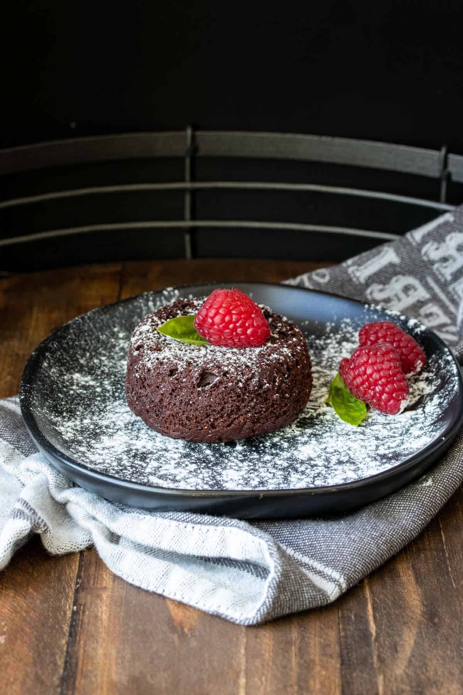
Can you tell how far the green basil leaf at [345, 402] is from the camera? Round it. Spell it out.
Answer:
forty-five centimetres
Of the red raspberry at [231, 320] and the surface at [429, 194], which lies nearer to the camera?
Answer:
the red raspberry at [231, 320]
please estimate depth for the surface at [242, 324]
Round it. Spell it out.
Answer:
forty-four centimetres
